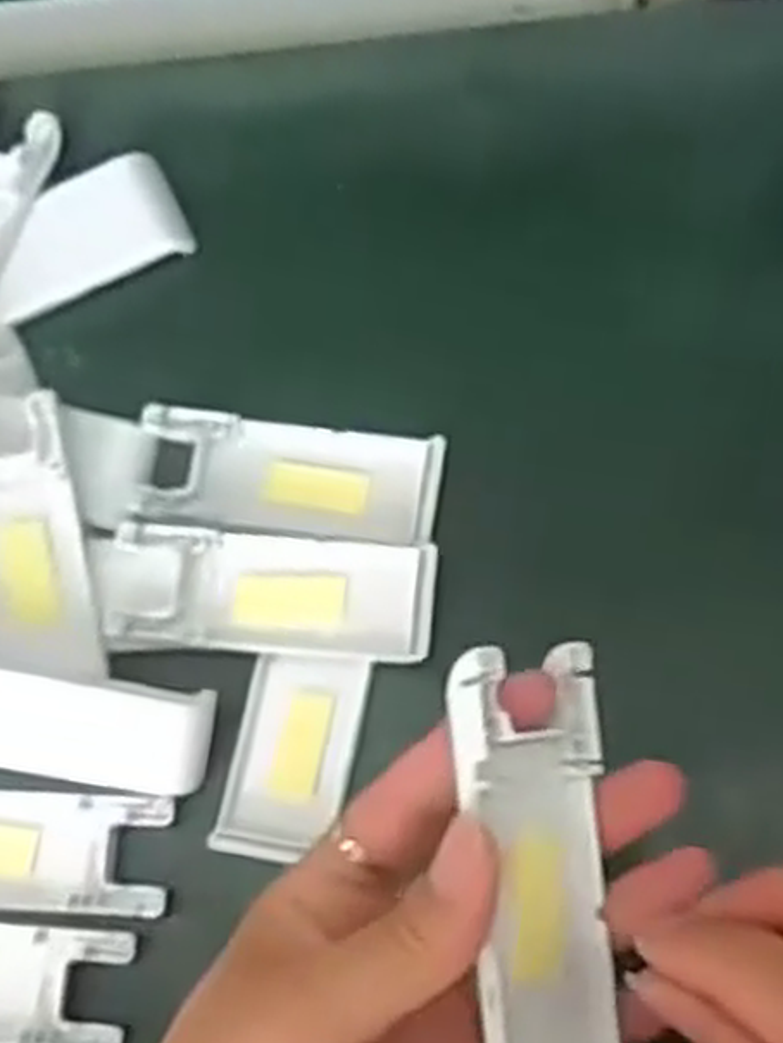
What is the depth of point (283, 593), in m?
0.426
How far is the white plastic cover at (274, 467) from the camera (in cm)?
44.7
